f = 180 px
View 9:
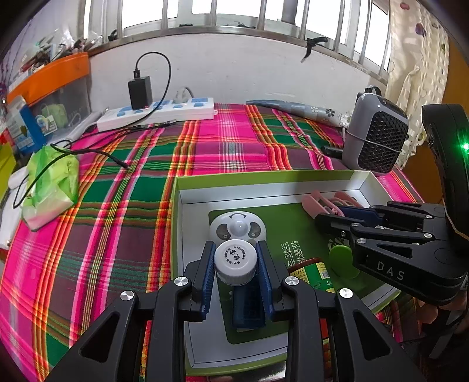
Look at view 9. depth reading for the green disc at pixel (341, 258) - 12.2 cm
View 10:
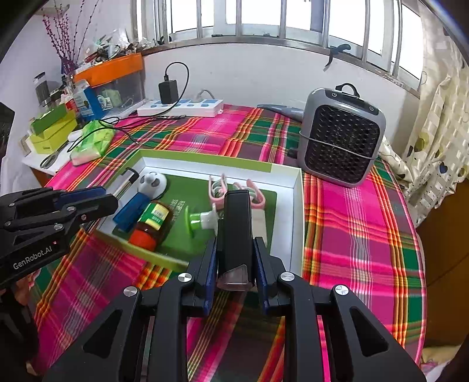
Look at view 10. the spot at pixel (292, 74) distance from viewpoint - 45.2 cm
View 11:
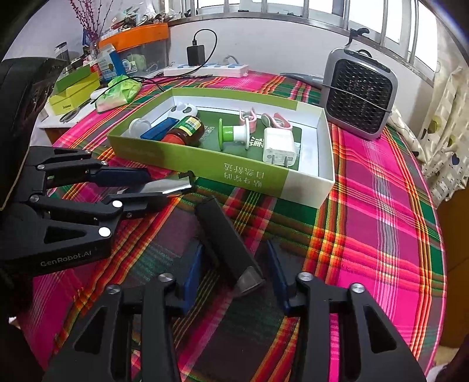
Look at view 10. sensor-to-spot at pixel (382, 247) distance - 16.8 cm
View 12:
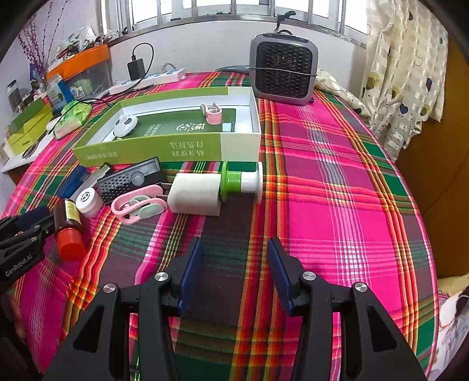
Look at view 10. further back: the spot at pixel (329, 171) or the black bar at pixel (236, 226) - the spot at pixel (329, 171)
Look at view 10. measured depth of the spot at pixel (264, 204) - 19.5 cm
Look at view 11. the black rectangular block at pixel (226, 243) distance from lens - 10.6 cm
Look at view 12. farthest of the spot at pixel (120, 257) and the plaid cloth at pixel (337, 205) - the plaid cloth at pixel (337, 205)
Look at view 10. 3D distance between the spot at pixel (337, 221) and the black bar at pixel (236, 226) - 15.7 cm
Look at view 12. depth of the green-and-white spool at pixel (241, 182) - 13.4 cm
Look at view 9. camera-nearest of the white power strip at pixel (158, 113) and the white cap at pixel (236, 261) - the white cap
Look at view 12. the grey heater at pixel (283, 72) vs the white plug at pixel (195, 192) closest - the white plug
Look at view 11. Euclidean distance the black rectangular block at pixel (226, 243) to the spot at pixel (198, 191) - 6.7 cm
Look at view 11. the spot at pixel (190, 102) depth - 25.9 cm
